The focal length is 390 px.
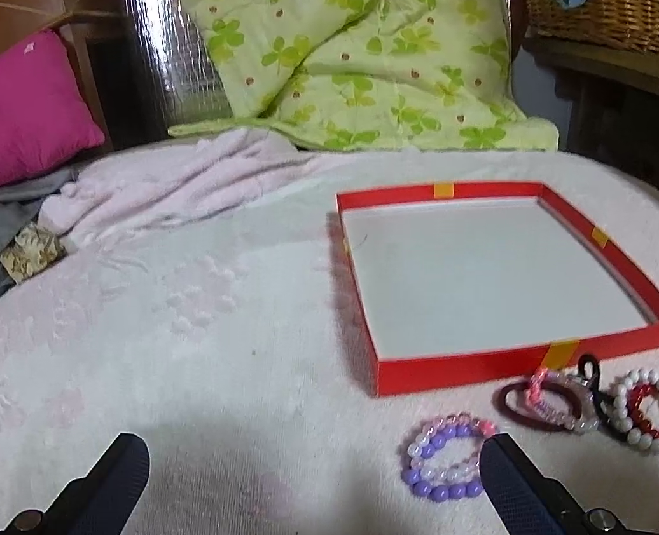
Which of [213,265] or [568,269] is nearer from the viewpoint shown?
[568,269]

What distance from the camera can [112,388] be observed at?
26.2 centimetres

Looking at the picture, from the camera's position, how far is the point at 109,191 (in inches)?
22.56

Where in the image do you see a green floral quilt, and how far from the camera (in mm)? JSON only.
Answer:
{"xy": [344, 16], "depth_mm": 797}

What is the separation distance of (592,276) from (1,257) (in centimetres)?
79.5

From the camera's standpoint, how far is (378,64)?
807 millimetres

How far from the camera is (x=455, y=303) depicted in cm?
29.8

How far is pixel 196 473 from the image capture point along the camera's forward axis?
7.88 inches

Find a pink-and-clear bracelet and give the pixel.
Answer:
[554,398]

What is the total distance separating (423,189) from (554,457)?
0.33 metres

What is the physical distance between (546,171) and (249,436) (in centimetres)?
62.0

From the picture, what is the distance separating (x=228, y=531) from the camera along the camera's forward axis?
0.554 ft

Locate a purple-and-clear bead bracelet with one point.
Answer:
(443, 458)

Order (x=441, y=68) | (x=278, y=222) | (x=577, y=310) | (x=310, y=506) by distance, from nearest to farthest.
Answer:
(x=310, y=506) → (x=577, y=310) → (x=278, y=222) → (x=441, y=68)

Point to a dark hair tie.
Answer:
(519,407)

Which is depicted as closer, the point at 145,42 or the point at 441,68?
the point at 441,68

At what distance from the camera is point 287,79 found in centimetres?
85.4

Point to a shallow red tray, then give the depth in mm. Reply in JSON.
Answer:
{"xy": [465, 363], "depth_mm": 220}

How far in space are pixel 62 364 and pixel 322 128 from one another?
656 millimetres

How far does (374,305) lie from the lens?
30.9 centimetres

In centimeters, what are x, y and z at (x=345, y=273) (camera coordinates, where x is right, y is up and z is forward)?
(1.4, -0.5, 36.1)

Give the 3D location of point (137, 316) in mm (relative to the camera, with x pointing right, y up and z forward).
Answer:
(-183, -42, 338)

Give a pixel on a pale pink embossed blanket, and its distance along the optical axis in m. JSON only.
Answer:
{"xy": [198, 334], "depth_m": 0.309}
